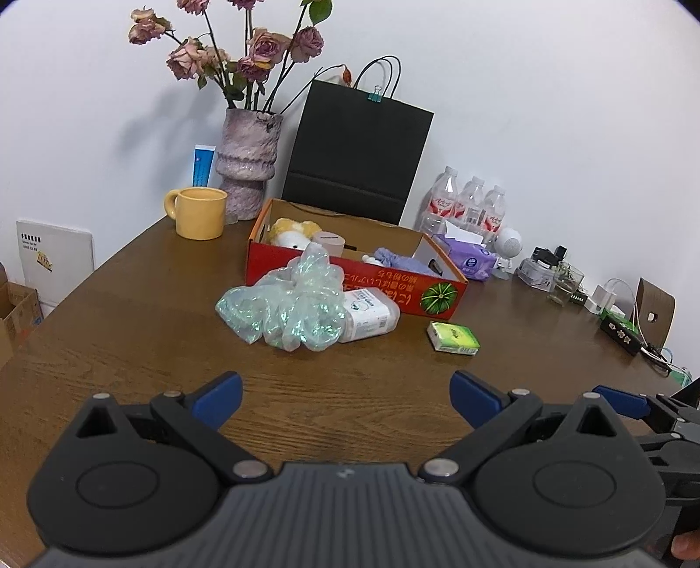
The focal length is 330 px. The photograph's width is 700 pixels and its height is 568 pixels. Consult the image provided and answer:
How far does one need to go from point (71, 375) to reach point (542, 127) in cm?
105.5

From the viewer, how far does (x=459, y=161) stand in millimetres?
732

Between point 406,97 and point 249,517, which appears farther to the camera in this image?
point 406,97

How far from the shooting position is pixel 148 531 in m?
0.036

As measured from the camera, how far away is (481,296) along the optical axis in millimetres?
650

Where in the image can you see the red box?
[393,292]

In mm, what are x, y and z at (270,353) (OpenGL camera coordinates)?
(-82, -64, -342)

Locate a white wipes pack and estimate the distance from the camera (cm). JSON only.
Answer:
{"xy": [369, 312], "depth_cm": 38.9}

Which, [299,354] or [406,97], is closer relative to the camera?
[299,354]

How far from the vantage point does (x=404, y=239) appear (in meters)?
0.672

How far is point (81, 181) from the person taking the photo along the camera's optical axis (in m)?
0.672

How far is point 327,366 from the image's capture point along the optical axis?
348 millimetres

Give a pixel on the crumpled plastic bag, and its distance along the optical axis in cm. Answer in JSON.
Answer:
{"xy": [286, 312], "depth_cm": 31.9}

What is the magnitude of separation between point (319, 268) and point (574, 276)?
776 mm

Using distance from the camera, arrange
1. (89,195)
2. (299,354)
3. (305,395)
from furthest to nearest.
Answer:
(89,195)
(299,354)
(305,395)

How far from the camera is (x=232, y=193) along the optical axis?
25.13 inches

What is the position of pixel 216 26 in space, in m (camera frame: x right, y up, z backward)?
(-0.306, 0.628, -0.528)

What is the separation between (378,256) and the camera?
1.986 feet

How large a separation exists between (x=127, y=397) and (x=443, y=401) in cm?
32.5

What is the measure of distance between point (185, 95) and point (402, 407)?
800 millimetres
